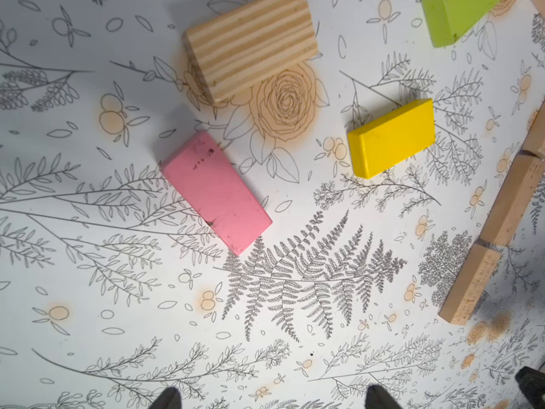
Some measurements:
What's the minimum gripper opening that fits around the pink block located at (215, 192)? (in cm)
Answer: It's about 2.8 cm across.
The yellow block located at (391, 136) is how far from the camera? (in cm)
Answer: About 18.0 cm.
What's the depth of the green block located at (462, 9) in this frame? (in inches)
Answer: I'd estimate 6.6 in.
